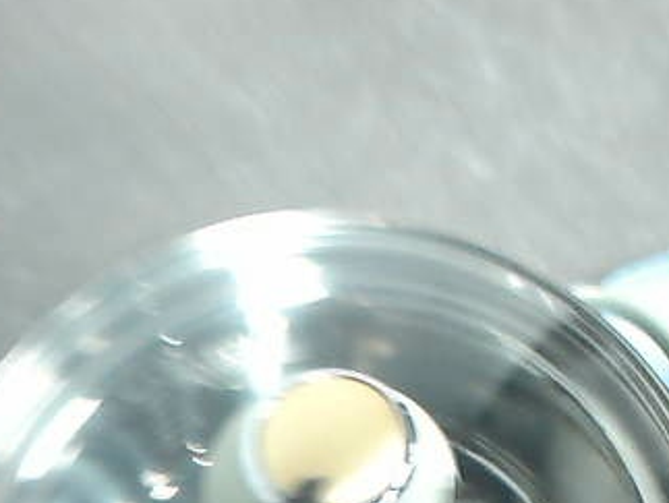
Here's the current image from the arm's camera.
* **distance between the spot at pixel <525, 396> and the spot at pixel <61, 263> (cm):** 29
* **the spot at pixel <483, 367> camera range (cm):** 35
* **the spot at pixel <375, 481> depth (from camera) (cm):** 23
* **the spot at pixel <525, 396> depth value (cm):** 35
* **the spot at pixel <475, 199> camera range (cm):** 55
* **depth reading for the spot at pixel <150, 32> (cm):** 65
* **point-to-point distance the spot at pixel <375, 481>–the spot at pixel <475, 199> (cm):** 34
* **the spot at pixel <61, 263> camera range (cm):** 53
